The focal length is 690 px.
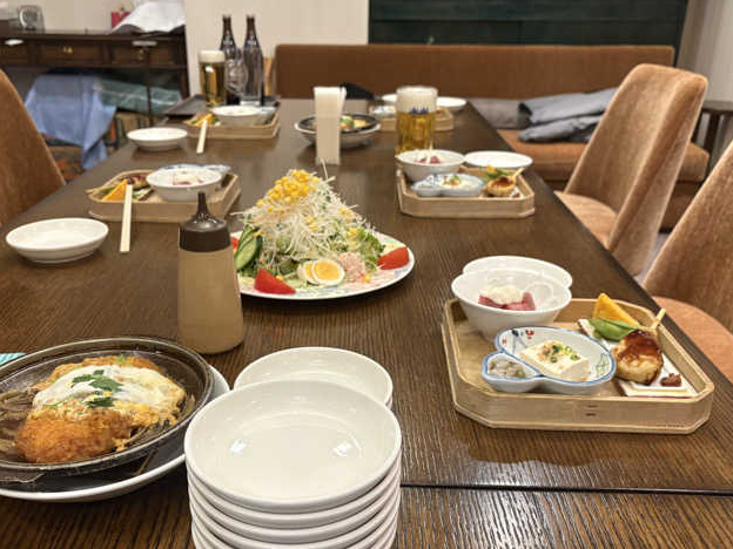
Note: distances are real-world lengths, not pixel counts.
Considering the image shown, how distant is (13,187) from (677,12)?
14.1ft

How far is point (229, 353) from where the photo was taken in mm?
928

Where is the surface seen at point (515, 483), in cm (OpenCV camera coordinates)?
(15, 21, 70)

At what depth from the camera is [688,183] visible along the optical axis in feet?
12.6

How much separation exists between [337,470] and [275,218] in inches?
25.9

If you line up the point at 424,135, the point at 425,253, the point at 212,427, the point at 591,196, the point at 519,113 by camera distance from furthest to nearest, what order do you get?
the point at 519,113
the point at 591,196
the point at 424,135
the point at 425,253
the point at 212,427

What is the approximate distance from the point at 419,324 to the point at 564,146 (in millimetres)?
3169

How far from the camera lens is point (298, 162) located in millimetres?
1948

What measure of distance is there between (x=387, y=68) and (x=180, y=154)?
8.81ft

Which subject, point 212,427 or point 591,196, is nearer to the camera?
point 212,427

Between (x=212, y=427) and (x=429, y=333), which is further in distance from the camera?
(x=429, y=333)

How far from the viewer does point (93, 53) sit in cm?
452

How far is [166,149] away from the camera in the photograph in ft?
6.89

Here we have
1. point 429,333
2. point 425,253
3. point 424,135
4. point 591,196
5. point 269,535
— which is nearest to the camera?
point 269,535

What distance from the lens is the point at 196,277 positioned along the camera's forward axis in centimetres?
88

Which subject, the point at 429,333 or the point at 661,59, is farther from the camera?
the point at 661,59

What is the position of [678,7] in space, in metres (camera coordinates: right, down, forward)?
(2.02, -1.73, 4.62)

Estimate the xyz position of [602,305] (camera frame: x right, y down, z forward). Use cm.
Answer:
(33, 4, 97)

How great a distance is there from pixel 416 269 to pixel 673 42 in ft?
14.0

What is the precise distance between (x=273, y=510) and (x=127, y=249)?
0.92 m

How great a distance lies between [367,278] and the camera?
44.9 inches

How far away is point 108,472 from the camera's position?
629 mm

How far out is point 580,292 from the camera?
1137 millimetres
